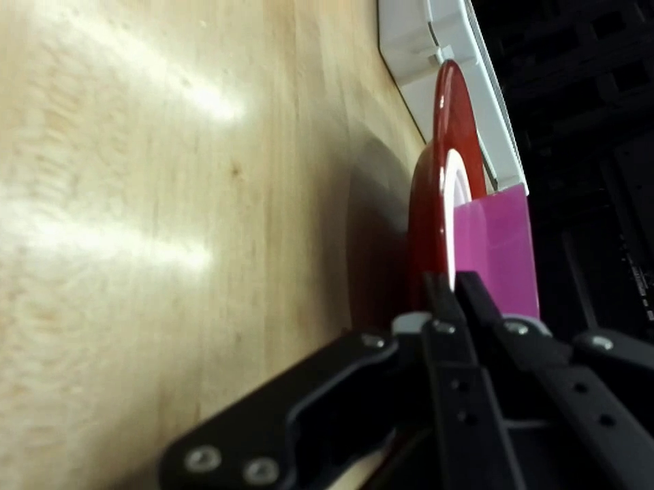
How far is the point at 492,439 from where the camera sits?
77 millimetres

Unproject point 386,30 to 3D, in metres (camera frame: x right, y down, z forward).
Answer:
(0.045, -0.161, 0.373)

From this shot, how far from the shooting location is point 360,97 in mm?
290

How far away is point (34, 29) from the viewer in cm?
10.2

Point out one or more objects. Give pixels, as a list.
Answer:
- red dish [425, 218]

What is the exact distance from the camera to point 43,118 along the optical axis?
9.9cm

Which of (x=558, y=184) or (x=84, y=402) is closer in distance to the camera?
(x=84, y=402)

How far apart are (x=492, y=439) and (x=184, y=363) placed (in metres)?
0.068

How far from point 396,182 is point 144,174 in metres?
0.214

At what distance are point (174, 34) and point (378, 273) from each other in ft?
0.456

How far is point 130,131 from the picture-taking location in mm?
118

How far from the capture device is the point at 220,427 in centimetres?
8.9

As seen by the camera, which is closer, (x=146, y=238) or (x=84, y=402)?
(x=84, y=402)

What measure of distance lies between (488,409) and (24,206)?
88mm

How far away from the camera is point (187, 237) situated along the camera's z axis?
0.125 m

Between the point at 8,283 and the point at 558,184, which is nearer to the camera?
the point at 8,283

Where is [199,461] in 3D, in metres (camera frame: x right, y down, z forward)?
(-0.020, 0.035, 0.082)

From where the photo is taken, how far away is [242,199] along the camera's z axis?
0.496ft
